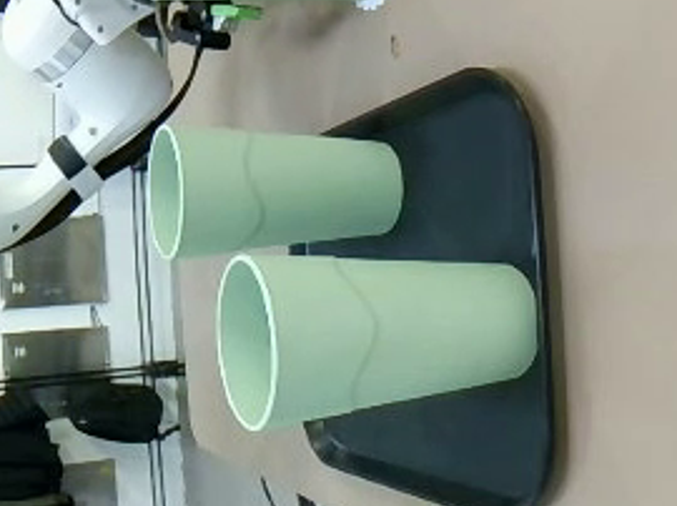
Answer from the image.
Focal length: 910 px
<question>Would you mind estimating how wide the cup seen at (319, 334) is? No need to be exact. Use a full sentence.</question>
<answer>The estimated width of the cup seen at (319, 334) is 0.07 meters.</answer>
